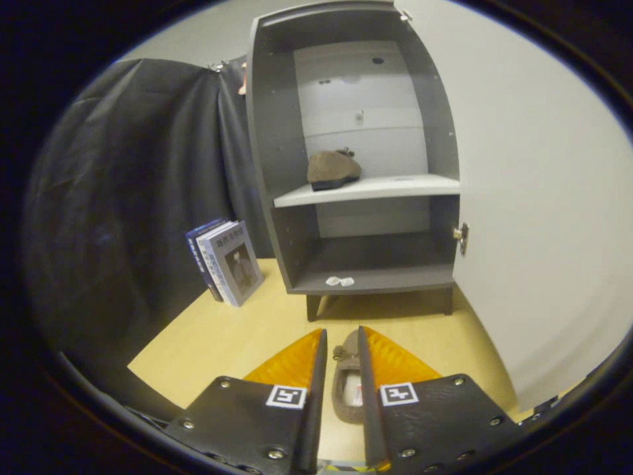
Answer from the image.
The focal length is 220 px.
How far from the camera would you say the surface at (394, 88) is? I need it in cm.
44.8
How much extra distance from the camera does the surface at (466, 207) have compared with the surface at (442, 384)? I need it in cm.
23.5
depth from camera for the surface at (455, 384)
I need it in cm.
5.2
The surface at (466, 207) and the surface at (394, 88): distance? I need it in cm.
46.8
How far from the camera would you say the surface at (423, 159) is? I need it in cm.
51.4
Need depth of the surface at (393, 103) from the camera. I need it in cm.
46.8
